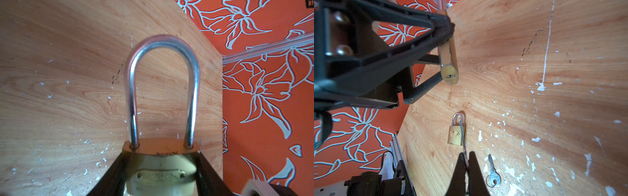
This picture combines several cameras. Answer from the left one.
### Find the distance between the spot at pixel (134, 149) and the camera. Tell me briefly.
Measured from the camera, the spot at pixel (134, 149) is 81mm away.

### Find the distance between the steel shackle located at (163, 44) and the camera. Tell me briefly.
Measured from the camera, the steel shackle located at (163, 44) is 67mm away.

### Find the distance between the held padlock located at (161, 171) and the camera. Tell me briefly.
Measured from the camera, the held padlock located at (161, 171) is 78mm away.

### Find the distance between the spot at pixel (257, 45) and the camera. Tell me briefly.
Measured from the camera, the spot at pixel (257, 45) is 568mm away.

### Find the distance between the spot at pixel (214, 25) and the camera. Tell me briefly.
Measured from the camera, the spot at pixel (214, 25) is 481mm away.

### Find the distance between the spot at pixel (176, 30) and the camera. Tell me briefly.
Measured from the camera, the spot at pixel (176, 30) is 360mm away.

